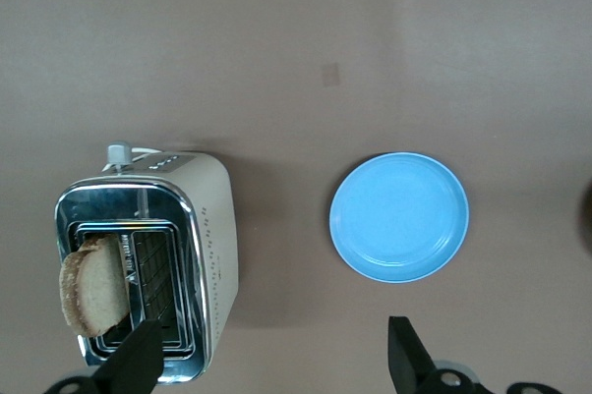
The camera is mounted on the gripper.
(1) To look directly at the toaster, should a person sharing the camera's viewpoint turn right or left?
Solution: left
(2) Gripper shoves the toaster sideways, camera view: which way does it go, right or left?
Solution: left
